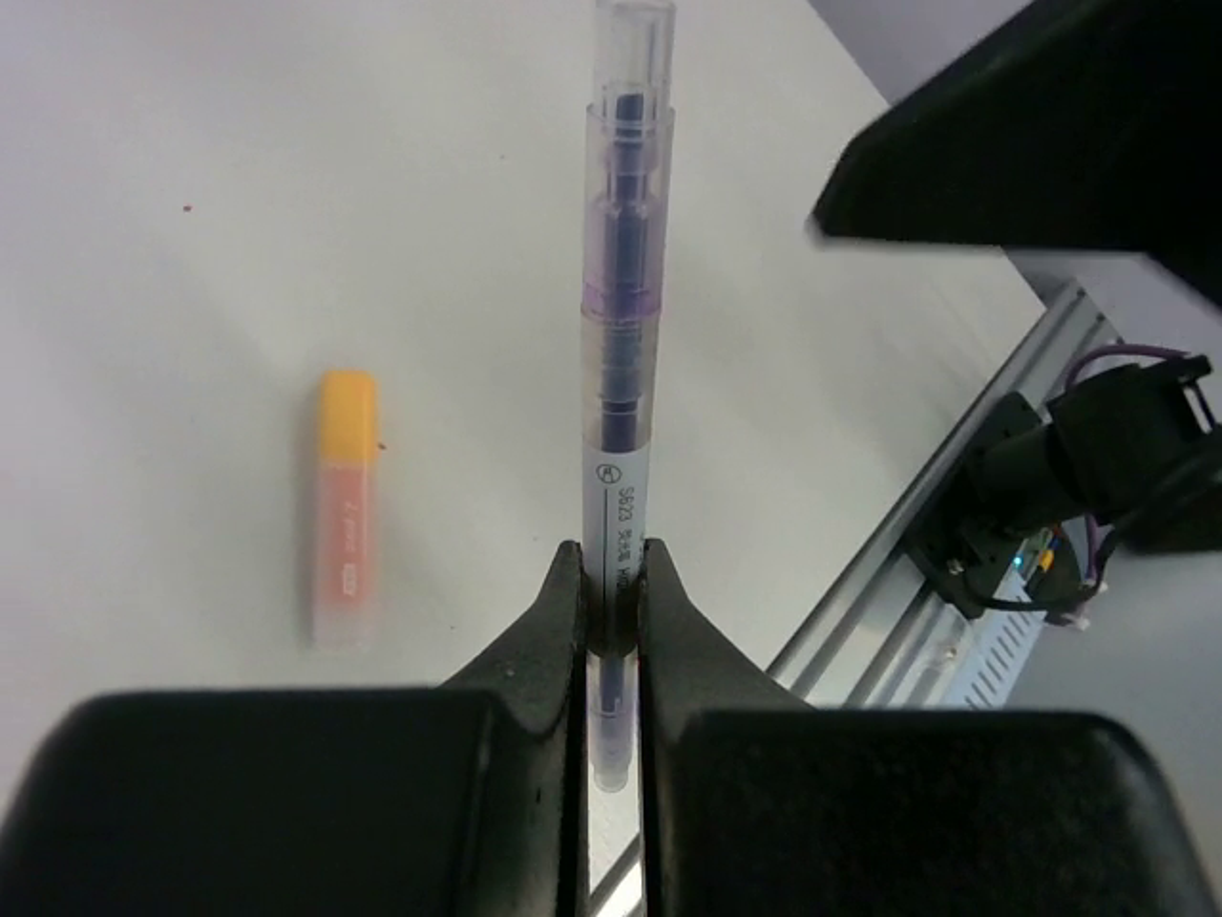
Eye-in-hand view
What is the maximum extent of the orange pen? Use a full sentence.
The longest measurement of the orange pen is around 11.4 centimeters.

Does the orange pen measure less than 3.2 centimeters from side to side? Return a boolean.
True

